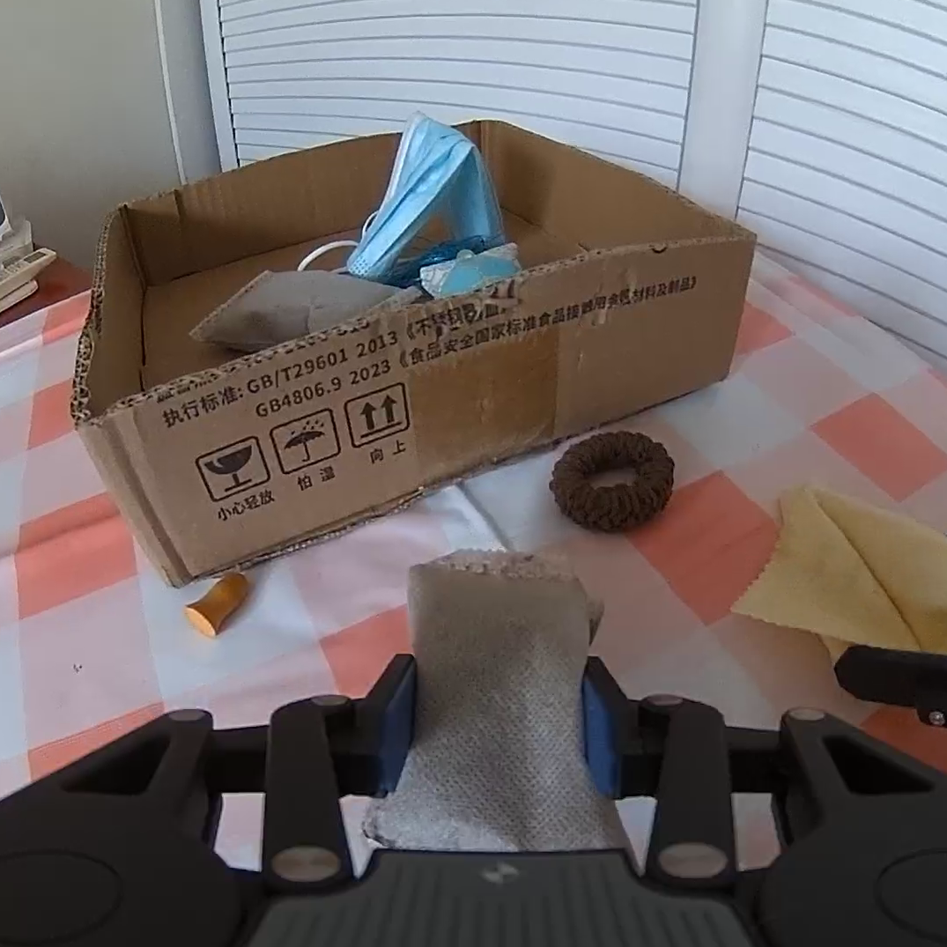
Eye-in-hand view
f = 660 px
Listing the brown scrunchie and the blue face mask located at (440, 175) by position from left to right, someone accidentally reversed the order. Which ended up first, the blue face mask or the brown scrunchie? The brown scrunchie
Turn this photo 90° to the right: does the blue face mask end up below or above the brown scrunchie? Above
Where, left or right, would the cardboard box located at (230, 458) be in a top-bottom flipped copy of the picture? Left
